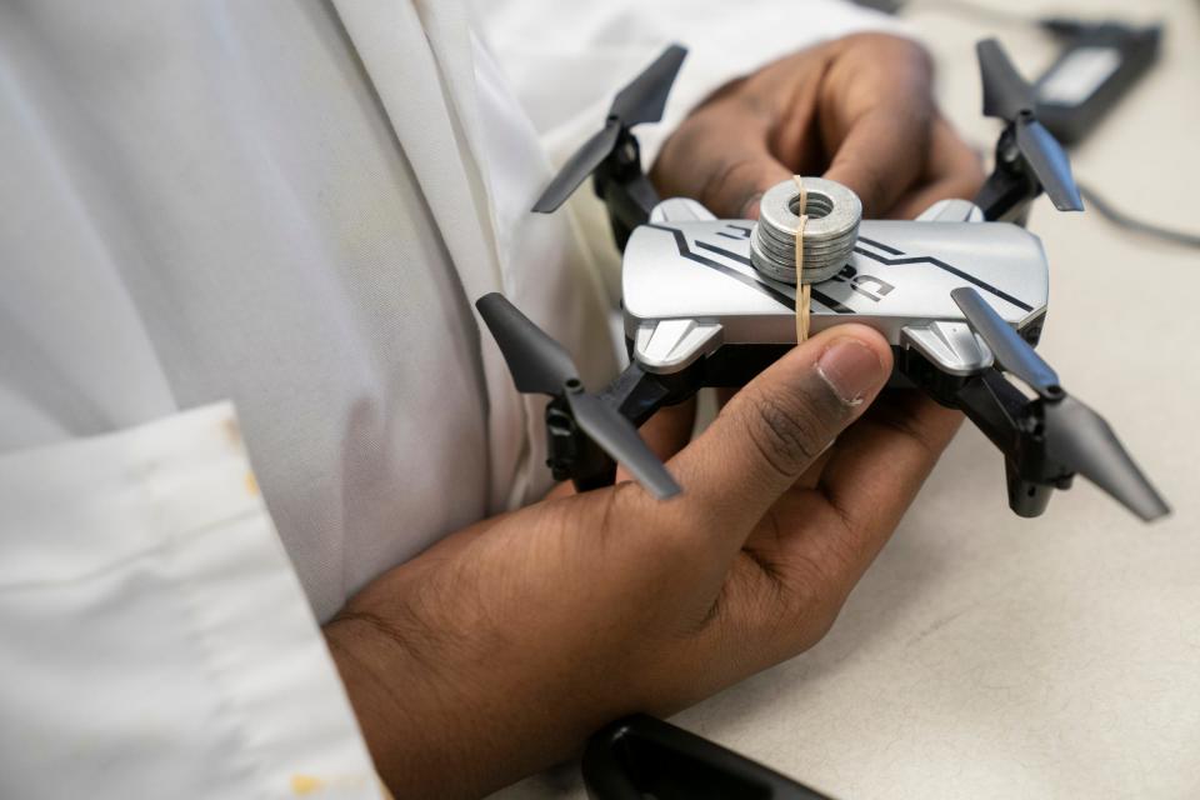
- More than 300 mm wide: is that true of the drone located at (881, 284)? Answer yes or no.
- No.
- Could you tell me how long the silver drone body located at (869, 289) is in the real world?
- My estimate is 93 mm.
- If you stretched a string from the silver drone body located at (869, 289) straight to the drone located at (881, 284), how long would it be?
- Roughly 3 mm.
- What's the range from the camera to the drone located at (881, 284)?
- Roughly 351 mm.
